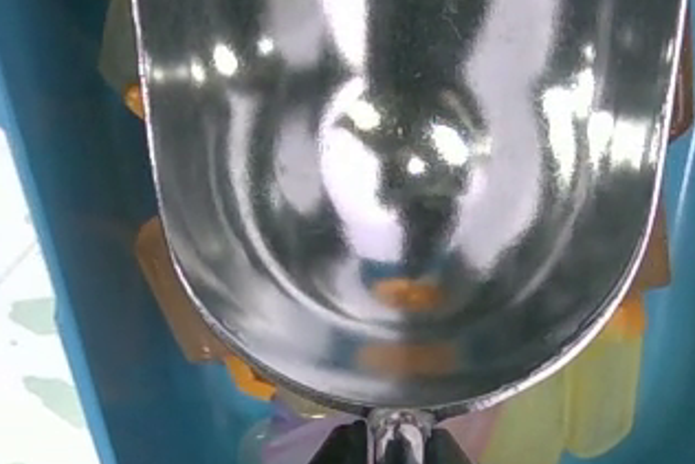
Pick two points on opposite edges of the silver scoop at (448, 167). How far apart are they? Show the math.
True size ≈ 6.3 cm
Edge pixels: (155, 167), (660, 167)
Size in the image = 660 - 155 = 505 px
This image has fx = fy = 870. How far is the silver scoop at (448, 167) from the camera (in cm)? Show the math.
Depth = focal length * true size / size in the image = 870 * 6.3 / 505 = 10.9 cm
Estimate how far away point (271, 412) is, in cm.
15.9
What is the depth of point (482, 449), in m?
0.164
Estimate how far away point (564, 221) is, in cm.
11.3
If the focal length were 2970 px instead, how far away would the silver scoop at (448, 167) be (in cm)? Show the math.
Depth = focal length * true size / size in the image = 2970 * 6.3 / 505 = 37.1 cm
